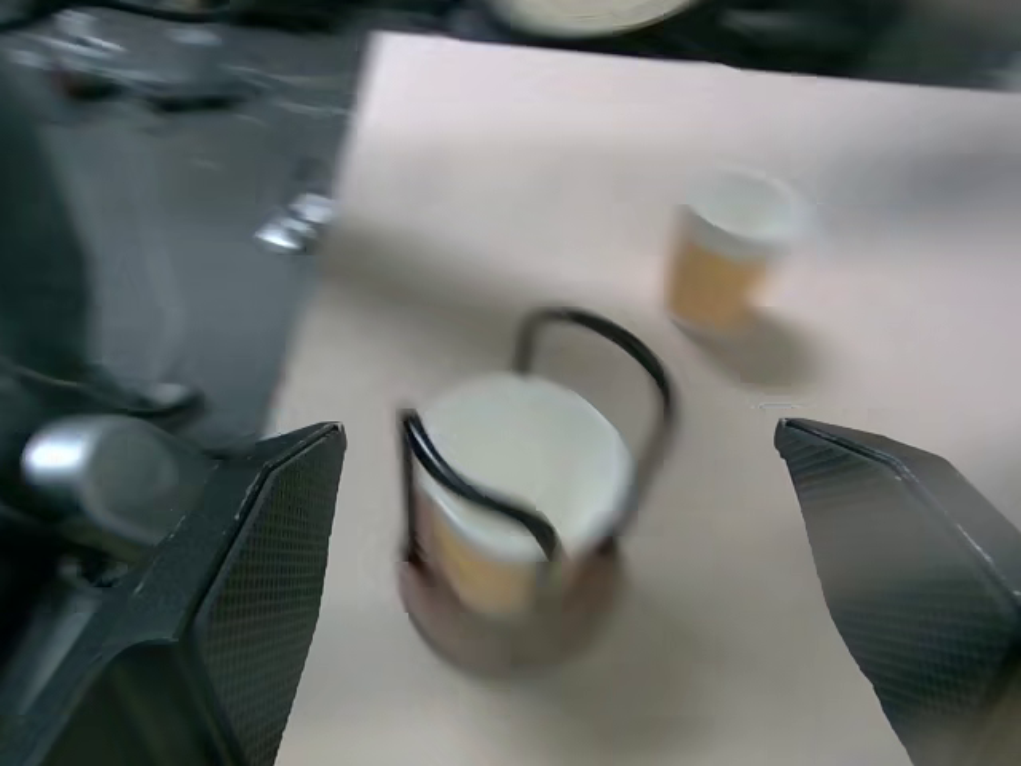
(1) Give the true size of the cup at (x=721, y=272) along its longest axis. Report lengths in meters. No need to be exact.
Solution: 0.10
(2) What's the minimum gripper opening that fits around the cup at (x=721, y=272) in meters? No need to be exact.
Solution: 0.05
